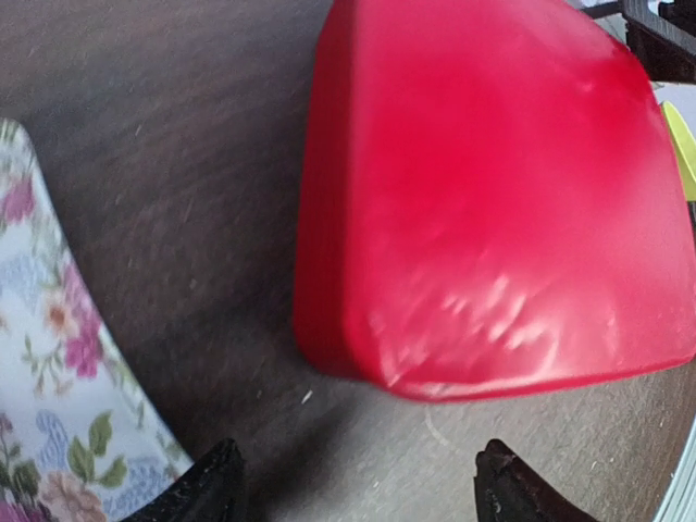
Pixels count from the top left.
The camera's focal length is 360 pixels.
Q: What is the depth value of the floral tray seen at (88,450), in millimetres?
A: Roughly 87 mm from the viewpoint.
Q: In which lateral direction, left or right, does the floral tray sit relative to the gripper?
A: Hmm, left.
